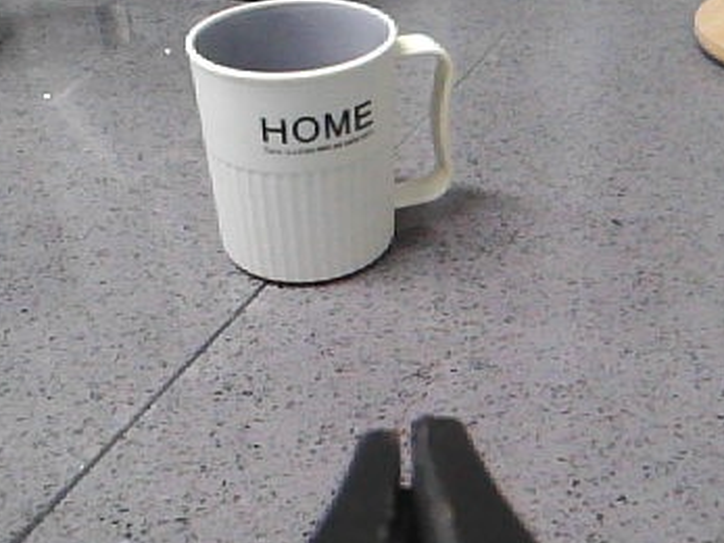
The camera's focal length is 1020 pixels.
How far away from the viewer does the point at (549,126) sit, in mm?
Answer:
That's 535 millimeters.
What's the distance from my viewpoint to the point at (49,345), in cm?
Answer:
Its depth is about 40.3 centimeters.
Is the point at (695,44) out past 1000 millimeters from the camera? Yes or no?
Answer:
No.
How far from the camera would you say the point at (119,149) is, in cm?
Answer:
It's about 53.3 centimeters away.
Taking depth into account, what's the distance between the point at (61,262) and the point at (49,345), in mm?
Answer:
I get 58 millimeters.
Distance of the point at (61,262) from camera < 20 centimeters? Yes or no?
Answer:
No.
